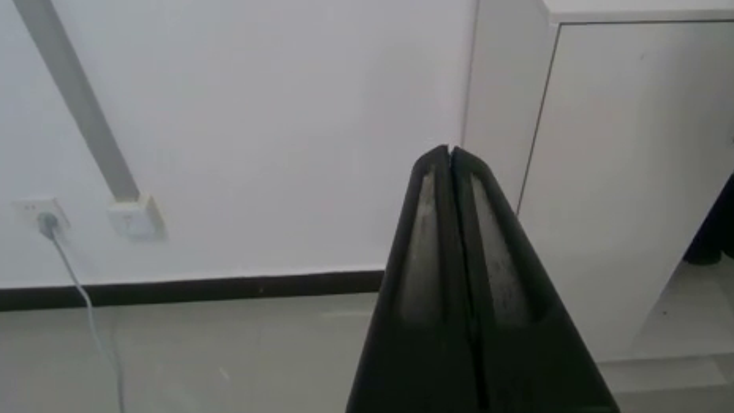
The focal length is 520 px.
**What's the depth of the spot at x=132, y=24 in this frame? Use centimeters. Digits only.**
73.8

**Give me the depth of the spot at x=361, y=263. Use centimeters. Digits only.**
113.1

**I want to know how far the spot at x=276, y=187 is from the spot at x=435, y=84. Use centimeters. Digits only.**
35.0

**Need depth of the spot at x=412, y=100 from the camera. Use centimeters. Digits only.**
83.6

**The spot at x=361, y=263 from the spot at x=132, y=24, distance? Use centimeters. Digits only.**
62.8

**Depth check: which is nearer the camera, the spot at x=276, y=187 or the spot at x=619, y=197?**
spot at x=619, y=197

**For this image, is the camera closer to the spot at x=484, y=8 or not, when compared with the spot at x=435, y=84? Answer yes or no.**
yes

